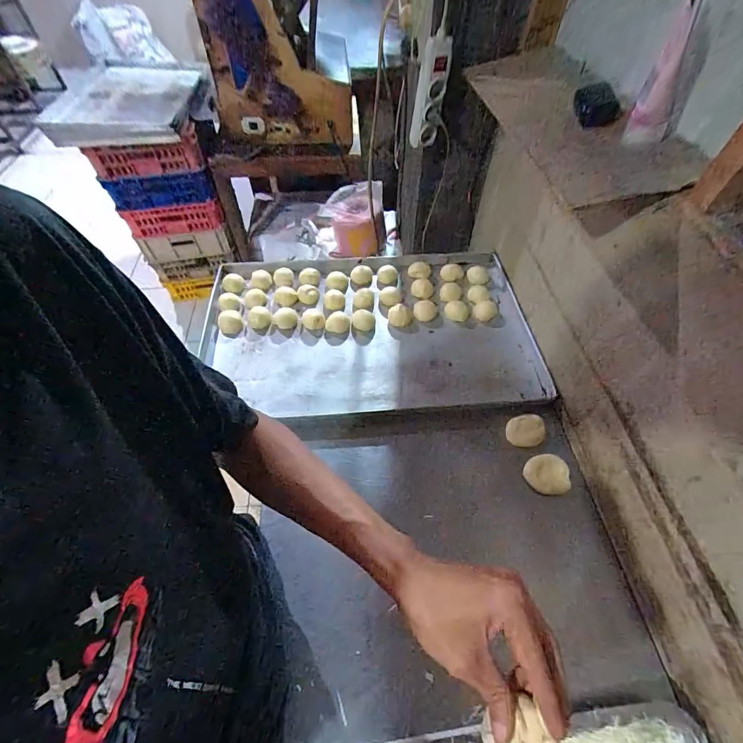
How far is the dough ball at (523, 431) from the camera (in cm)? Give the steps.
Edge pixels: (505, 431), (545, 431)
Physical size ≈ 7.6 cm
Size in the image = 545 - 505 = 40 px
Focal length ≈ 380 px
Depth = focal length * physical size / size in the image = 380 * 7.6 / 40 = 72.2 cm
